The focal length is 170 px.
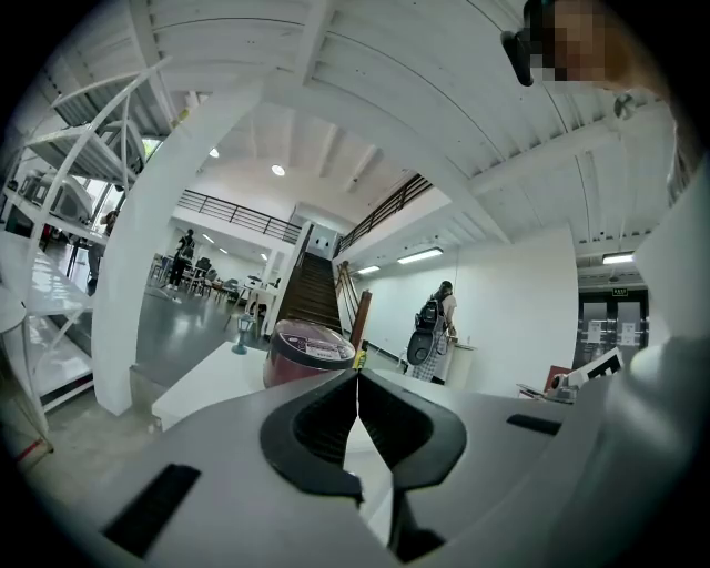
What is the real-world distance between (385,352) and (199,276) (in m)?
5.909

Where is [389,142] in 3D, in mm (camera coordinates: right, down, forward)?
(332, -1359, 1267)

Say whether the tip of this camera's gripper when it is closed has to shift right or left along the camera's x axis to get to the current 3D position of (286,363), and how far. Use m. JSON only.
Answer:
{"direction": "left", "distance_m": 0.174}

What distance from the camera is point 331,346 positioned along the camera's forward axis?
0.454 meters

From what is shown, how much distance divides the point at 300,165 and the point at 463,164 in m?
7.248

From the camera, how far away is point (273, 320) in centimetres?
252.7

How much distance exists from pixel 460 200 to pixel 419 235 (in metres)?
1.457

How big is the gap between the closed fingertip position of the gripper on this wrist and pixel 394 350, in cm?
409.8

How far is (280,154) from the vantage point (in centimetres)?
561.8

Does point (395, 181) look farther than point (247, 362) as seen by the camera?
Yes

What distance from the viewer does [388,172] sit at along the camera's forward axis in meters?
5.732

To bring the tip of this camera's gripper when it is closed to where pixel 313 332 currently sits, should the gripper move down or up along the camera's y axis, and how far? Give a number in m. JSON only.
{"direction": "down", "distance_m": 0.088}

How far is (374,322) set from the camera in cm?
490.4

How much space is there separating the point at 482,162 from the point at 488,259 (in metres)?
1.656

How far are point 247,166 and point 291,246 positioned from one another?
4235 millimetres

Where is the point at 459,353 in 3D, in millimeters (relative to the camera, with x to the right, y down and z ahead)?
(1507, 949, 2081)

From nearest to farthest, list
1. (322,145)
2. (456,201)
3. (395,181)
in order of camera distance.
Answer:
(456,201)
(322,145)
(395,181)

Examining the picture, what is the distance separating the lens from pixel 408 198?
10.632 feet

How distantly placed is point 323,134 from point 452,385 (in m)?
7.664

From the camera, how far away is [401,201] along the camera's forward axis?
3250mm

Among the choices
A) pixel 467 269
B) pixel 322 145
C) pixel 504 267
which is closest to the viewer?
pixel 504 267

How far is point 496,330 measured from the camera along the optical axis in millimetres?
1988

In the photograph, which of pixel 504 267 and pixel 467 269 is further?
pixel 467 269

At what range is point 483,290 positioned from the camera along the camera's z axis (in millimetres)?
2361

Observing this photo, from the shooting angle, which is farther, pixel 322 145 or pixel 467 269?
pixel 322 145

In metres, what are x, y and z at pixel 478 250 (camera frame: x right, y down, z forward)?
(2.236, -0.669, 2.584)

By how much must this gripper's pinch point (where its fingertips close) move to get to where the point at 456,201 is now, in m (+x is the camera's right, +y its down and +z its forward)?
(1.217, -1.088, 1.596)
